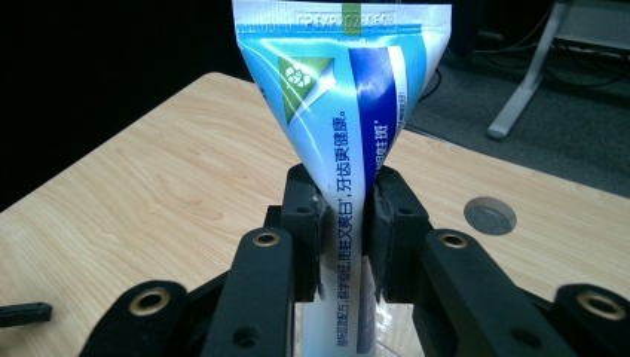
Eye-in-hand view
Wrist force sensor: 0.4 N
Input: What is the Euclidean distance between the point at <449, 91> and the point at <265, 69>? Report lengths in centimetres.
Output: It's about 159.7 centimeters.
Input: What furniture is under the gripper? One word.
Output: Table
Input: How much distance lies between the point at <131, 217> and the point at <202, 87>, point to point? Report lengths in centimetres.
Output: ~29.1 centimeters
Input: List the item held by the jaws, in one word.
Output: Toothpaste
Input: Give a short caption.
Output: Gripper squeezing a toothpaste tube
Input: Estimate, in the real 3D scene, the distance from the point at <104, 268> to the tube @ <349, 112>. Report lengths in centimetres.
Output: Close to 38.9 centimeters.
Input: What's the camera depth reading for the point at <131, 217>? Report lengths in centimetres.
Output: Estimated at 40.5 centimeters.
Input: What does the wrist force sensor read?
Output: 0.4 N
